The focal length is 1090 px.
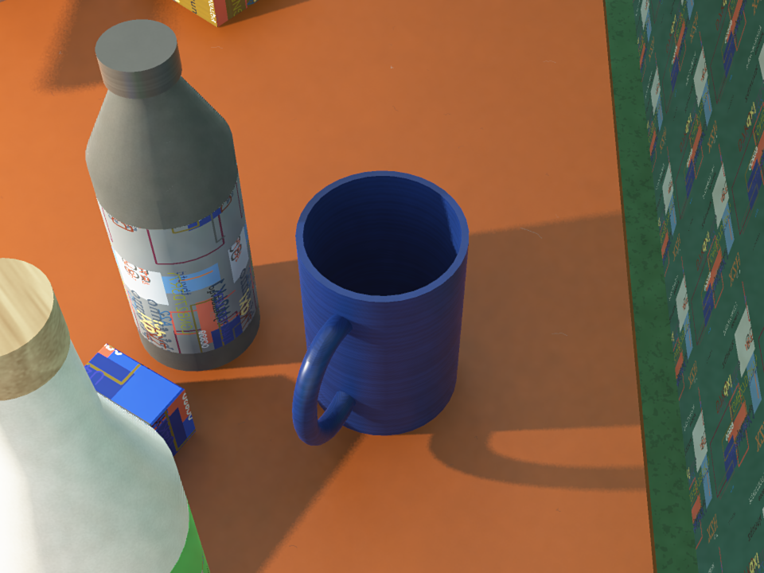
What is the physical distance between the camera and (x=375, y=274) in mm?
511

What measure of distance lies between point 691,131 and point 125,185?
1142mm

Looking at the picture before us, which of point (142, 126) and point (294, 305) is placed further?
point (294, 305)

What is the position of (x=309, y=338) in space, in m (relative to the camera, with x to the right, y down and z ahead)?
(-0.031, 0.023, 0.471)

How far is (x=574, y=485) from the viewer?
481 millimetres

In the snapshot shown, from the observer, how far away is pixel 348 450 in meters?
0.492

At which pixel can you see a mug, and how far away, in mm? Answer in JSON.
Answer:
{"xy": [379, 335], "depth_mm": 435}

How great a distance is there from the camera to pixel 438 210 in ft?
1.510

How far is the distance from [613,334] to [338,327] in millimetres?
167

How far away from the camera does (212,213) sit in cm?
44.4

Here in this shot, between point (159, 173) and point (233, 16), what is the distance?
0.291 metres

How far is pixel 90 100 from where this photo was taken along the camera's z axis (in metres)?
0.637

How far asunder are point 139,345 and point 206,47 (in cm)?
22.3

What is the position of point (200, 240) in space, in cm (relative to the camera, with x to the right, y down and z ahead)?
(-7.5, -1.9, 45.0)

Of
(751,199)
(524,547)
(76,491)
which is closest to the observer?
(76,491)

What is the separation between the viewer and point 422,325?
1.432 feet

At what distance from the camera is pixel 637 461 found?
48.8cm

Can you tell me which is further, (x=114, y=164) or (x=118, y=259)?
(x=118, y=259)
